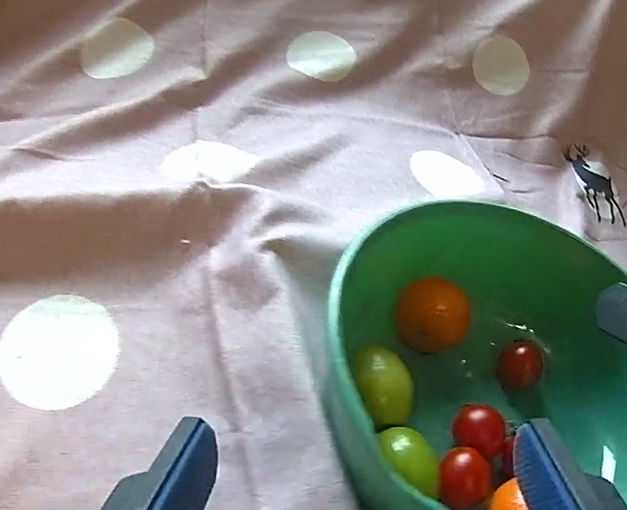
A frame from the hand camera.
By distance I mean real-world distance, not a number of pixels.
<question>Say how far the spot at 292,207 is from the spot at 125,380.</question>
<answer>0.146 metres</answer>
<question>Say how far the spot at 23,146 is from the spot at 126,158.</question>
<answer>0.079 metres</answer>
<question>Say how far the spot at 23,104 is from the spot at 10,394.</question>
<answer>0.266 metres</answer>
